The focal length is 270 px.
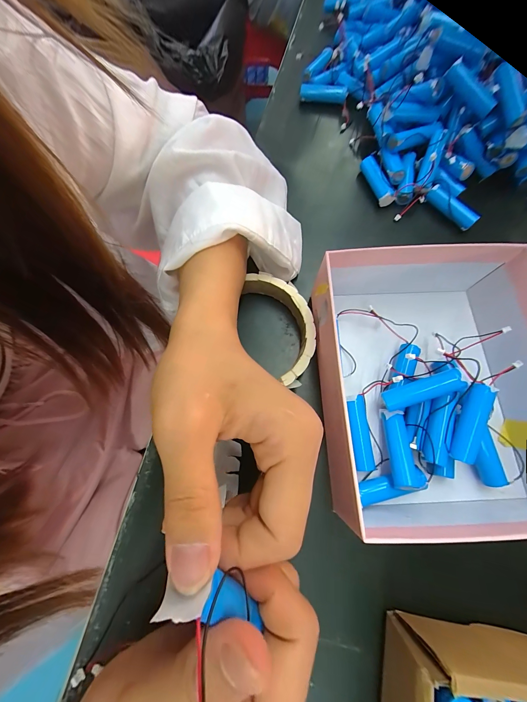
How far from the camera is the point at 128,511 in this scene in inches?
7.07

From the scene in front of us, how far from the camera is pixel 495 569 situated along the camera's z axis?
0.575 ft

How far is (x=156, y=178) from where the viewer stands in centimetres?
19.5

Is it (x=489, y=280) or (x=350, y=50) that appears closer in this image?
(x=489, y=280)

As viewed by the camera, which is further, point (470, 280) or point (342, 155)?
point (342, 155)

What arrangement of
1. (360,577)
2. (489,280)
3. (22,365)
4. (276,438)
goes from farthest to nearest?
(22,365) > (489,280) > (360,577) > (276,438)

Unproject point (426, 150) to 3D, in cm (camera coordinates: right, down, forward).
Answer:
(14.6, -17.9, 24.5)

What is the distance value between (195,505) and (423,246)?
195 mm

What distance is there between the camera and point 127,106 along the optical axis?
175 mm

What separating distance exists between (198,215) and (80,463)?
305mm

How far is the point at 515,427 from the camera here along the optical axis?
7.53 inches

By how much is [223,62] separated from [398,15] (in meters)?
0.439

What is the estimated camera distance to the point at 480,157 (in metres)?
0.258

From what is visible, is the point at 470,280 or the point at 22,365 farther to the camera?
the point at 22,365

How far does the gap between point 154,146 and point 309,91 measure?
212 millimetres

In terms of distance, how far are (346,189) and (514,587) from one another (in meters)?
0.335

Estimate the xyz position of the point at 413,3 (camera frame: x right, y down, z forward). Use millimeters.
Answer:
(163, -377, 298)

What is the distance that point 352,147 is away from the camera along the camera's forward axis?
0.940ft

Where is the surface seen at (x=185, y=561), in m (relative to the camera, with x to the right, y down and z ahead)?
(-0.025, 0.067, 0.087)

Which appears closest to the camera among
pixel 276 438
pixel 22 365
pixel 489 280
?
pixel 276 438

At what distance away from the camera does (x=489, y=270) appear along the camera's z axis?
7.93 inches

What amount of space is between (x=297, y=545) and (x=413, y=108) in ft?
1.141

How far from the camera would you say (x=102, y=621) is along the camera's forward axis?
164 mm
